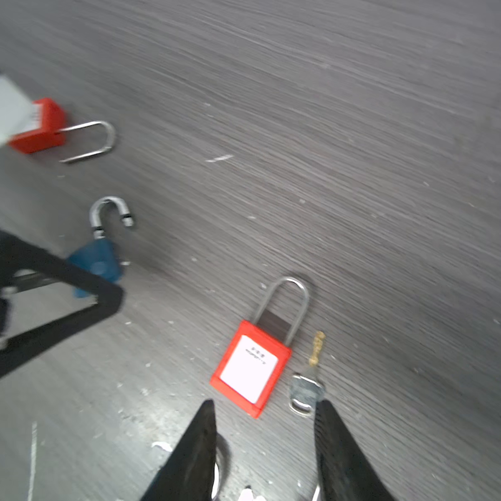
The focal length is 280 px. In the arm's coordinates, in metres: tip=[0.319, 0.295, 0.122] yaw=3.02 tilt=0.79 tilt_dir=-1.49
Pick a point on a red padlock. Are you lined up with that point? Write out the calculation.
Red padlock: pixel (256, 357)
Where the gripper would land, going straight down: (295, 378)
Offset right in the picture ≈ -0.023 m
Offset up in the picture ≈ 0.013 m
Picture right, in the arm's axes = (cos(yaw), sin(yaw)) = (cos(3.02), sin(3.02)) = (-0.993, 0.121)
Picture up, in the arm's axes = (-sin(yaw), cos(yaw)) = (-0.121, -0.993)
Move = offset right × picture right + offset up × picture up = -0.023 × (-0.993, 0.121) + 0.013 × (-0.121, -0.993) = (0.021, -0.016) m
Target = tip + move = (0.319, 0.295) + (0.021, -0.016) = (0.340, 0.279) m
Distance to move = √(0.021² + (-0.016)²) = 0.026 m
Lined up (within 0.02 m)? 0.026 ≥ 0.02, so no
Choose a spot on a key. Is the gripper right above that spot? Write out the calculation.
Key: pixel (306, 393)
Where the gripper would land, going straight down: (295, 378)
Offset right in the picture ≈ 0.007 m
Offset up in the picture ≈ -0.009 m
Picture right, in the arm's axes = (cos(yaw), sin(yaw)) = (cos(3.02), sin(3.02)) = (-0.993, 0.121)
Picture up, in the arm's axes = (-sin(yaw), cos(yaw)) = (-0.121, -0.993)
Move = offset right × picture right + offset up × picture up = 0.007 × (-0.993, 0.121) + (-0.009) × (-0.121, -0.993) = (-0.006, 0.010) m
Target = tip + move = (0.319, 0.295) + (-0.006, 0.010) = (0.313, 0.305) m
Distance to move = √((-0.006)² + 0.010²) = 0.012 m
Lined up (within 0.02 m)? 0.012 < 0.02, so yes
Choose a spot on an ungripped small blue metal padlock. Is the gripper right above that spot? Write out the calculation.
Ungripped small blue metal padlock: pixel (94, 258)
Where the gripper would land, going straight down: (295, 378)
Offset right in the picture ≈ -0.157 m
Offset up in the picture ≈ 0.085 m
Picture right, in the arm's axes = (cos(yaw), sin(yaw)) = (cos(3.02), sin(3.02)) = (-0.993, 0.121)
Picture up, in the arm's axes = (-sin(yaw), cos(yaw)) = (-0.121, -0.993)
Move = offset right × picture right + offset up × picture up = -0.157 × (-0.993, 0.121) + 0.085 × (-0.121, -0.993) = (0.146, -0.103) m
Target = tip + move = (0.319, 0.295) + (0.146, -0.103) = (0.465, 0.192) m
Distance to move = √(0.146² + (-0.103)²) = 0.179 m
Lined up (within 0.02 m)? 0.179 ≥ 0.02, so no
